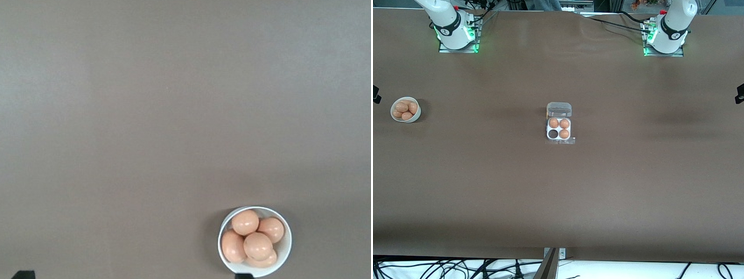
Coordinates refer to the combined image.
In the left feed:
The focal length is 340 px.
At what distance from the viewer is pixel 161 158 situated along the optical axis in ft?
1.85

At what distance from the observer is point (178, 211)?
0.57 meters

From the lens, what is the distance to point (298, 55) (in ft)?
1.86

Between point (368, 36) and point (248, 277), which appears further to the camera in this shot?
point (368, 36)

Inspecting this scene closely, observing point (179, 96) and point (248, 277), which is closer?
point (248, 277)

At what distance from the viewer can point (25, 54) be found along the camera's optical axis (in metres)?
0.54

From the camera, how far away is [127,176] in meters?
0.56

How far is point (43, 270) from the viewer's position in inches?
22.21

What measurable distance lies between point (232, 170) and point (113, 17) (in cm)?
31.5

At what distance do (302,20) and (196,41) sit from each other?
0.17 meters

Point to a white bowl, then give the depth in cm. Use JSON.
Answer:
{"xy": [220, 244], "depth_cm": 55.6}

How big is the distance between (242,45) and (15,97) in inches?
14.83

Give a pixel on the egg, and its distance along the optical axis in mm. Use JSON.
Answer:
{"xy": [257, 246], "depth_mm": 511}

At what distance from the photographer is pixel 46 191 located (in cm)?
55.4

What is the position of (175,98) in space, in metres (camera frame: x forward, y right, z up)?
(0.558, -0.017, 0.066)

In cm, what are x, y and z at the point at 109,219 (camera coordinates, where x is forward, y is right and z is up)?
(56.5, -13.0, -13.7)

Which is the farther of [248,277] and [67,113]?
[67,113]

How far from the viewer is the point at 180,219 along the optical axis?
1.882 ft

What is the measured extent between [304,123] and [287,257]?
0.23 metres
